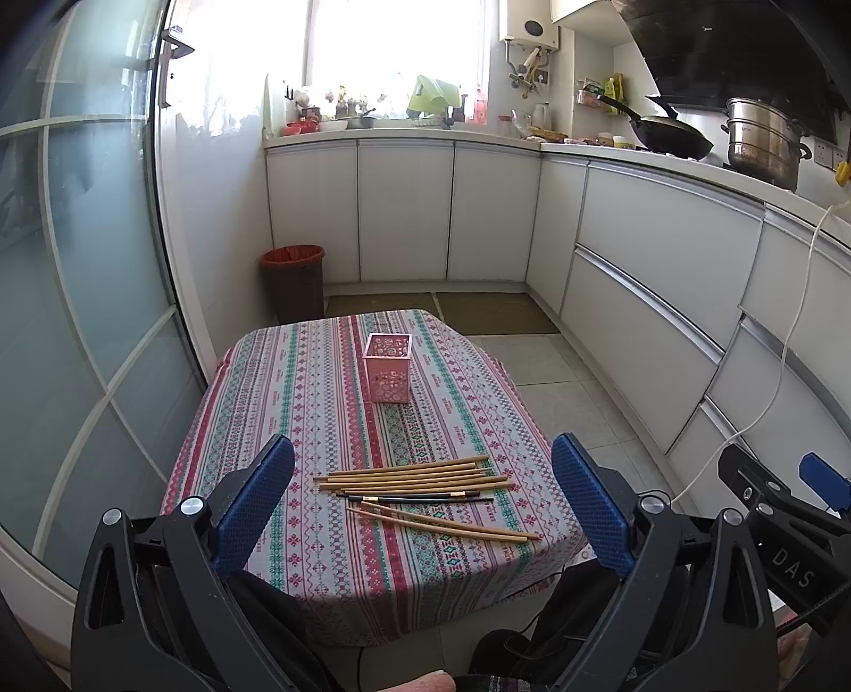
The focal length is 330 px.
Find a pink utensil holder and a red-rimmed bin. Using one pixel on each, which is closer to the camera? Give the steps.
Pink utensil holder: at (391, 378), depth ≈ 55.0 cm
Red-rimmed bin: at (291, 270), depth ≈ 113.2 cm
Comparison: 55.0 < 113.2
Closer: pink utensil holder
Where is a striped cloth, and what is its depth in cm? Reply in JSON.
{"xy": [367, 582], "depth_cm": 31.1}
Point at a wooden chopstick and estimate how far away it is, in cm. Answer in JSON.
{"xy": [391, 520], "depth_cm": 38.7}
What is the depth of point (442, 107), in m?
1.366
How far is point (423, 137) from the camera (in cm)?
115.5
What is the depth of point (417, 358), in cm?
70.5
